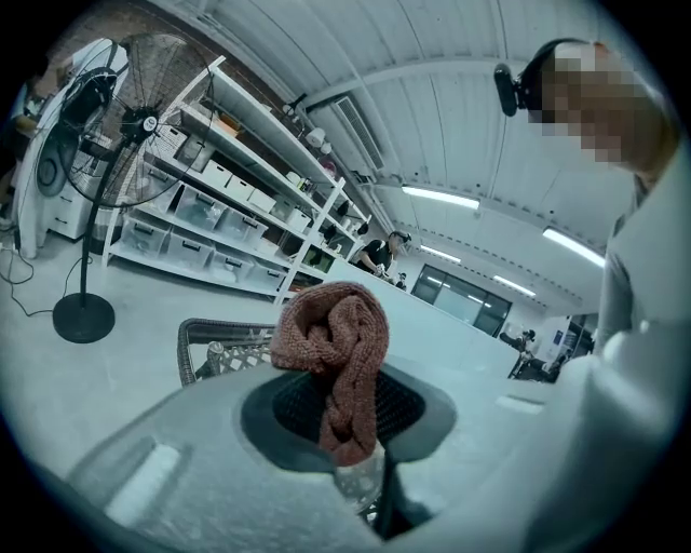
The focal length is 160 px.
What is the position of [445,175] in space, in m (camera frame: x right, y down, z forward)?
(1.563, -1.513, 2.084)

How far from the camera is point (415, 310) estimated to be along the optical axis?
0.993 ft

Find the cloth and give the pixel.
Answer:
(336, 352)

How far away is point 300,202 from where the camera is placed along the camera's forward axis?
7.000ft

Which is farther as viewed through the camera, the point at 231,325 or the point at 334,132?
the point at 334,132

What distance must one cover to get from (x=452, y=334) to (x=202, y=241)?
1.900m

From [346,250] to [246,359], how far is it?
2866mm

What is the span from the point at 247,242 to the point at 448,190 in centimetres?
304.5

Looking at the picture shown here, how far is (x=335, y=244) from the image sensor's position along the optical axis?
2.998 m

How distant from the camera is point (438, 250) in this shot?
458.2 centimetres

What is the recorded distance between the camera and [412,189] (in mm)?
2310

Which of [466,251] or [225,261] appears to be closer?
[225,261]

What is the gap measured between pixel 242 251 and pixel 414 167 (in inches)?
112.14

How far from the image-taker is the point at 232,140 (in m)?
1.021

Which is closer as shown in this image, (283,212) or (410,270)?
(283,212)

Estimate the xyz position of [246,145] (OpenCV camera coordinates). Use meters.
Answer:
(-1.217, -1.574, 1.523)

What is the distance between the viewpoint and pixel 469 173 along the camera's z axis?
1764 millimetres

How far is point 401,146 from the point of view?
6.669 feet
